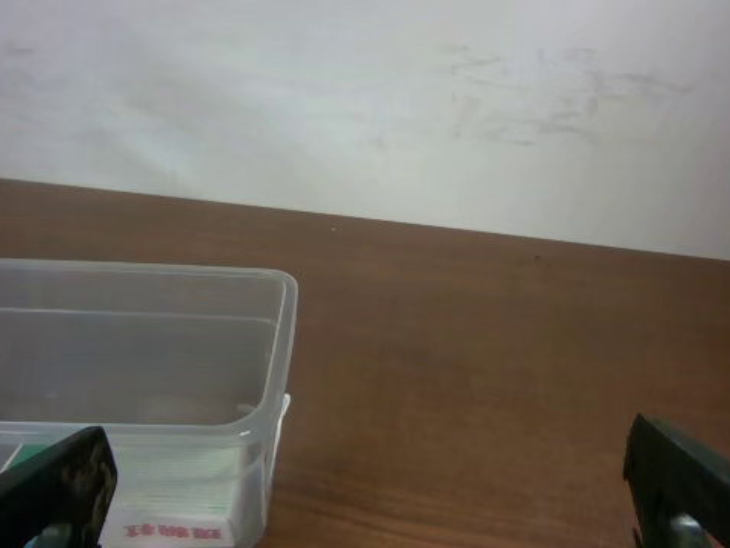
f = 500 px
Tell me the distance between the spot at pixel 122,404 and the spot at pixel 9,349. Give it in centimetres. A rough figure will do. 8
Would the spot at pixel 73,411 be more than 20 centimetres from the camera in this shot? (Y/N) Y
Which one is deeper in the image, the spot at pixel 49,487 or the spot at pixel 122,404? spot at pixel 122,404
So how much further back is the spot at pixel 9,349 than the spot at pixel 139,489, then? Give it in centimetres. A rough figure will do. 12
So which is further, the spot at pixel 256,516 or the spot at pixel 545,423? spot at pixel 545,423
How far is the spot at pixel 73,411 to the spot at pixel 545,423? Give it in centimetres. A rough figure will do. 32
